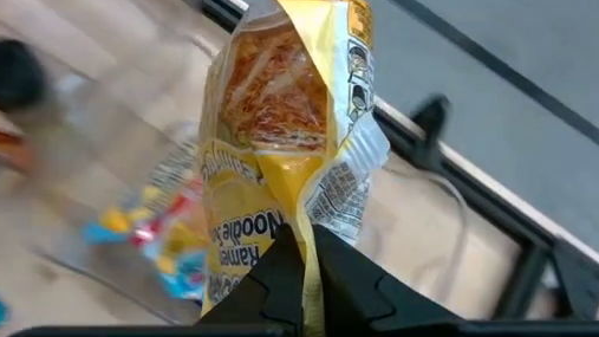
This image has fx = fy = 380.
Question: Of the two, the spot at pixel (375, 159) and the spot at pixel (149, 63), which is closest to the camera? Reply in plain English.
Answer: The spot at pixel (375, 159).

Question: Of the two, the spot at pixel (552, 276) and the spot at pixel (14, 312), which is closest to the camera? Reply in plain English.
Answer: The spot at pixel (14, 312).

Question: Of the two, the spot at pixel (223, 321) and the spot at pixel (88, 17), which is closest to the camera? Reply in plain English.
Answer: The spot at pixel (223, 321).

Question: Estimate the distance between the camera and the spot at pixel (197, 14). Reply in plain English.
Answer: Roughly 39.7 cm.

